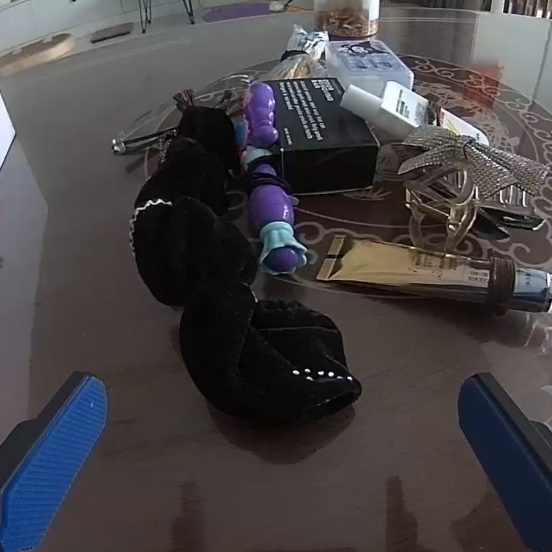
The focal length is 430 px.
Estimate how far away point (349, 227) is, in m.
0.266
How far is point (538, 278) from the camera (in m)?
0.187
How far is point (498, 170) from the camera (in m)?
0.212
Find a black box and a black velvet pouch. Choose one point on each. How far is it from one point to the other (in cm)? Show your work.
Black box: at (328, 149), depth ~ 26.3 cm
Black velvet pouch: at (263, 360), depth ~ 15.4 cm
Difference across the image ~ 11.2 cm
Depth difference = 26.3 - 15.4 = 10.9 cm
Straight-line distance = sqrt(difference across the image**2 + depth difference**2) = sqrt(11.2**2 + 10.9**2) = 15.6 cm
